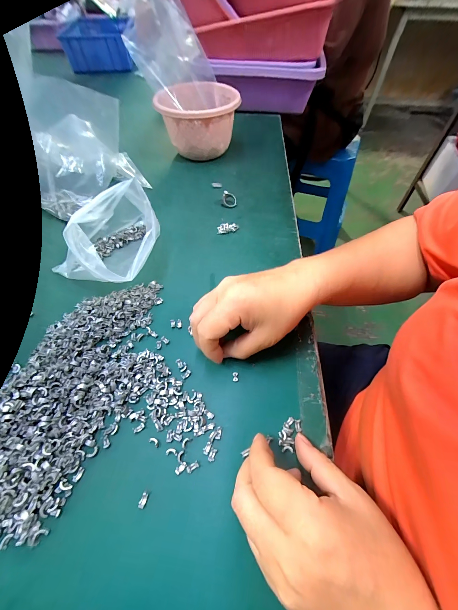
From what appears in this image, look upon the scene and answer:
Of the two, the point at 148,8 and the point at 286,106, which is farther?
the point at 148,8

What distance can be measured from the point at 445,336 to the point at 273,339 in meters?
0.119

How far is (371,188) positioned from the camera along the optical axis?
1596mm

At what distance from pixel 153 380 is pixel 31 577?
146 millimetres

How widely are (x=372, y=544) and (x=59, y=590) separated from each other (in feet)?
0.655

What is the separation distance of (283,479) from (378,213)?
1.789m

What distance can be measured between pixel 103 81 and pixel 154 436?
3.474 ft

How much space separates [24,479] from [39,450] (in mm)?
19

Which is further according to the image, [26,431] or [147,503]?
[26,431]

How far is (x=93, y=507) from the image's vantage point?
18.8 centimetres

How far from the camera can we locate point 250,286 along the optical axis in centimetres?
20.7

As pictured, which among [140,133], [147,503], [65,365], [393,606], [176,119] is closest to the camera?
[393,606]

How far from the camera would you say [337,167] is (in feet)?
3.326

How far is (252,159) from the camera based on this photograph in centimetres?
49.5

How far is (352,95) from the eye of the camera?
830 millimetres

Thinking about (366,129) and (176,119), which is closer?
(176,119)

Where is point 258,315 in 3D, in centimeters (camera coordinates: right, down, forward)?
(2.5, 0.9, 20.6)

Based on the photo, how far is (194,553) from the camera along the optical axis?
0.174 meters

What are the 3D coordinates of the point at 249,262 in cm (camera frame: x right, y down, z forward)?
(2.8, -5.7, 33.9)

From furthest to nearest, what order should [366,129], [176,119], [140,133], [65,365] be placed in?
[366,129], [140,133], [176,119], [65,365]

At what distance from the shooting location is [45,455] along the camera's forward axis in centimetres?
20.2

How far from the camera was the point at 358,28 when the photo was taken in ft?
2.022

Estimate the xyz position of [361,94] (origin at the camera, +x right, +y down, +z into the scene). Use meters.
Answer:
(0.441, -0.698, 0.839)
